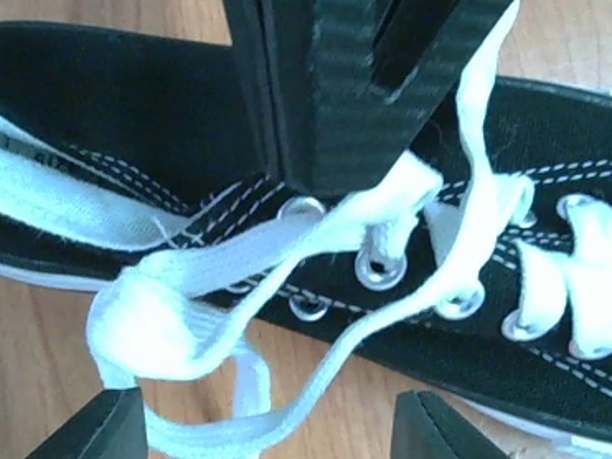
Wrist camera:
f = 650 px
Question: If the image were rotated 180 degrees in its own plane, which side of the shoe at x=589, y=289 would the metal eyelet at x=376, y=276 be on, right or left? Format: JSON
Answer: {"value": "right"}

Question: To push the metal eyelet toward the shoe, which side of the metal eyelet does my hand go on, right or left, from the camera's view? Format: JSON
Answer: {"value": "left"}

